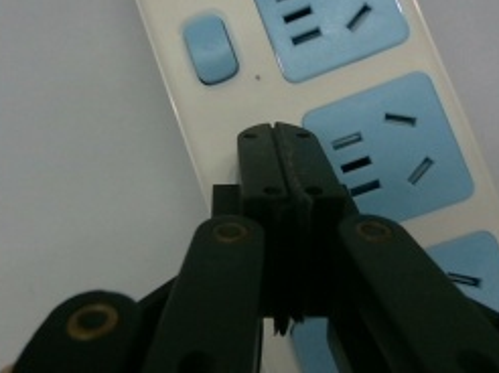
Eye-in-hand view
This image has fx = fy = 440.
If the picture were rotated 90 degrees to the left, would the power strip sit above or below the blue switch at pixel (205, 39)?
above

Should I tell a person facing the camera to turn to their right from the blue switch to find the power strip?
no

